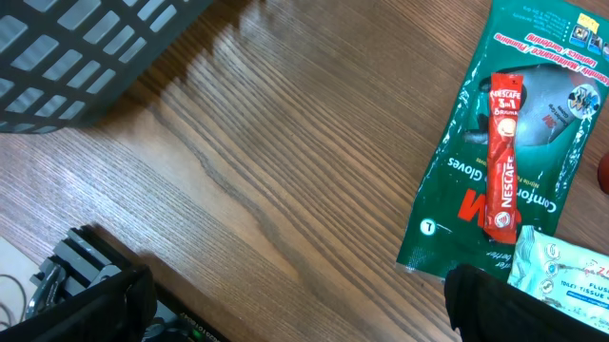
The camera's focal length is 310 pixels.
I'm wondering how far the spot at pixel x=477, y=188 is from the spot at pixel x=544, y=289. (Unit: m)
Best guess: 0.100m.
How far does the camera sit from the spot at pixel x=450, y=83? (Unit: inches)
Approximately 12.0in.
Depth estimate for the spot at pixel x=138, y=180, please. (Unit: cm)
The spot at pixel x=138, y=180 sits about 29.9cm away.
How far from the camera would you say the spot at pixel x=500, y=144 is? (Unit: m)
0.279m or so.
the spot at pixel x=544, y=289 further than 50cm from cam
no
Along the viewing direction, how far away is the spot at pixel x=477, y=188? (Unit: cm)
It's 28.2cm away.
